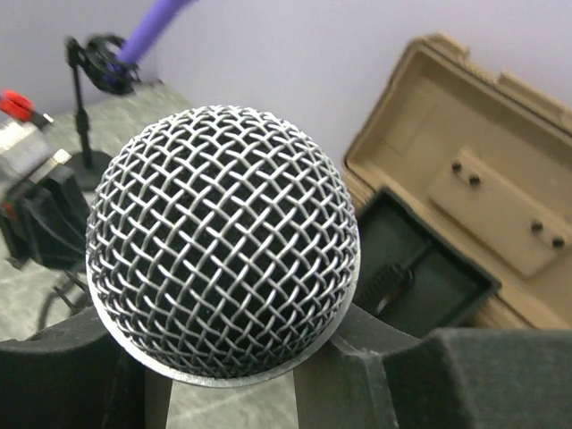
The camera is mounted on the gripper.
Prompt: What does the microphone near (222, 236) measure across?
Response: 55mm

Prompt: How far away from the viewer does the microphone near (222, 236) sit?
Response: 65mm

